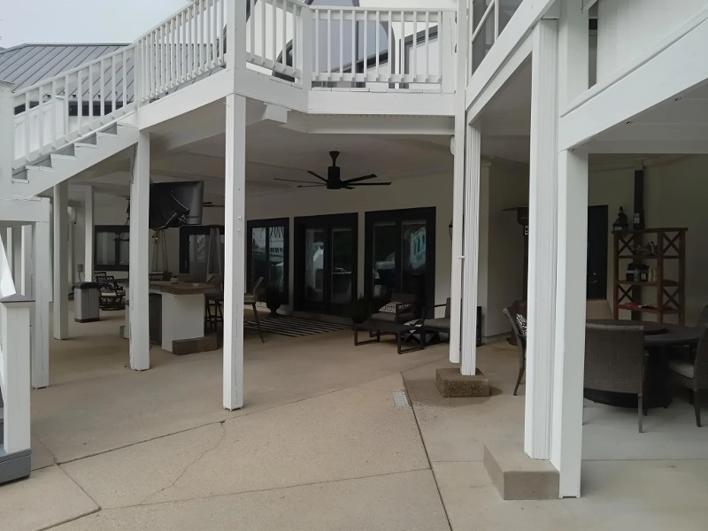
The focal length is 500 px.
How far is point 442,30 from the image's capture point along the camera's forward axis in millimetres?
5066

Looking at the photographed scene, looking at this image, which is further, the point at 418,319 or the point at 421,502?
the point at 418,319

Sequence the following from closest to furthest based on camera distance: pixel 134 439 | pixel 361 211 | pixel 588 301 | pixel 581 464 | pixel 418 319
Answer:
1. pixel 581 464
2. pixel 134 439
3. pixel 588 301
4. pixel 418 319
5. pixel 361 211

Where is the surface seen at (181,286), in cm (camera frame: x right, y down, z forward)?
(-228, 28, 659)

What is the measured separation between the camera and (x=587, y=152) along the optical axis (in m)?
2.44

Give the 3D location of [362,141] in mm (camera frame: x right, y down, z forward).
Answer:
(100, -1483, 5941)

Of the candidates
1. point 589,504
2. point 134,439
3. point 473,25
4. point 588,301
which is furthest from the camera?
point 588,301

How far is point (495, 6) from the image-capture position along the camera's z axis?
3666 millimetres

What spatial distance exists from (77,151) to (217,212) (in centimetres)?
777

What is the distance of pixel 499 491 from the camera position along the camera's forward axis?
8.78ft

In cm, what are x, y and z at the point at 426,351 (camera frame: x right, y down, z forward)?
(96, 115, 663)

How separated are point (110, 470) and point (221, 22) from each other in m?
3.78

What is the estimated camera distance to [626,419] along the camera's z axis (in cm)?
379

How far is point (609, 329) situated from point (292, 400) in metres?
2.62

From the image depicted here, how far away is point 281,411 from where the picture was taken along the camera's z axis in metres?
4.11

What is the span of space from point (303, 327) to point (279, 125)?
4.70 metres

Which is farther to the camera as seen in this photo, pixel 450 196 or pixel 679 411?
pixel 450 196

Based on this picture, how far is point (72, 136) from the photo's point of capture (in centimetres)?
531

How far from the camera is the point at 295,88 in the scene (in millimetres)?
4730

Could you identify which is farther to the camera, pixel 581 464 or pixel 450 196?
pixel 450 196

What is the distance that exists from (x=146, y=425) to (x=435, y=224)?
17.6 ft

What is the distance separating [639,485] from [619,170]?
5163mm

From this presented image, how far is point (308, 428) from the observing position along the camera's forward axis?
372 cm
